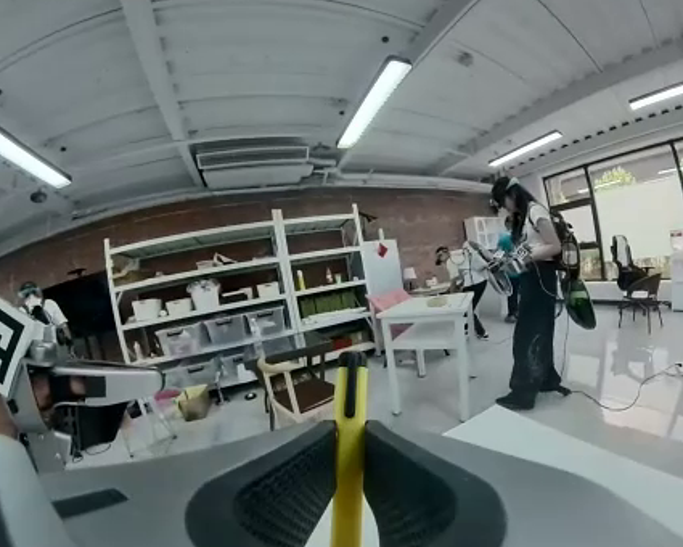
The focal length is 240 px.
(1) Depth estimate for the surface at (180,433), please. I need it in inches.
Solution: 66.4 inches
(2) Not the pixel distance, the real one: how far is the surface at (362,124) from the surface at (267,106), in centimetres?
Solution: 95.8 centimetres
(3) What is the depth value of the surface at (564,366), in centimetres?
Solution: 163.6 centimetres
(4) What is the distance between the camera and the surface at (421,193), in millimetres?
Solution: 4259 millimetres
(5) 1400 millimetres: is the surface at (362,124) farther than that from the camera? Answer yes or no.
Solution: yes
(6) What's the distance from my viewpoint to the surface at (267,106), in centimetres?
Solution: 222.1 centimetres
